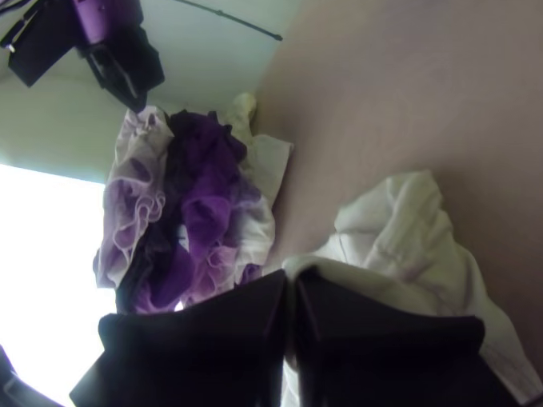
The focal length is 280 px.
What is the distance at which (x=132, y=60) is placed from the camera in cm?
22.2

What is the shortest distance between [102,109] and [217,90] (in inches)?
29.89

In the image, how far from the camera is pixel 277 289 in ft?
0.241

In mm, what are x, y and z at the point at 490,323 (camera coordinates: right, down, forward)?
(112, 63, 99)

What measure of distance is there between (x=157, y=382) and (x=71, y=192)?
951 mm

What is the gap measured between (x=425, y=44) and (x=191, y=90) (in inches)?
66.40

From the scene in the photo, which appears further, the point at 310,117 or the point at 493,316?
the point at 310,117

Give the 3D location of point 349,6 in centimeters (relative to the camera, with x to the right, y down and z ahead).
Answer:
(8.5, -22.8, 25.1)

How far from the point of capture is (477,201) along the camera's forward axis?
12.9 cm

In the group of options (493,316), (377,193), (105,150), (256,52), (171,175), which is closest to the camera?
(493,316)

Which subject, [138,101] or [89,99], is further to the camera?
[89,99]

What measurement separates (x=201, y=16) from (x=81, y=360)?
1.593 meters

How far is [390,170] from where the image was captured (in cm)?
18.9

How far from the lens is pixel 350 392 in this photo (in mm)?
34

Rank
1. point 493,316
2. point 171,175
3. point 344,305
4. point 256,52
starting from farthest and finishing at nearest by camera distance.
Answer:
point 256,52 > point 171,175 > point 493,316 > point 344,305

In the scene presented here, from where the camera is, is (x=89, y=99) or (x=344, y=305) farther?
(x=89, y=99)

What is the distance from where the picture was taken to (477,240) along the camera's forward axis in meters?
0.125

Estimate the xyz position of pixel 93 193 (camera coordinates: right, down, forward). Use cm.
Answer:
(-59.8, -3.2, 78.9)

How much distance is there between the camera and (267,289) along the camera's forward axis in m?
0.074

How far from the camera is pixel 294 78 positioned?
1.067ft

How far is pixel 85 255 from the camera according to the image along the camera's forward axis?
2.046 feet

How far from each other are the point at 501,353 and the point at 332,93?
10.25 inches

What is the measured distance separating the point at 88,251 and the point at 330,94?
0.727 metres
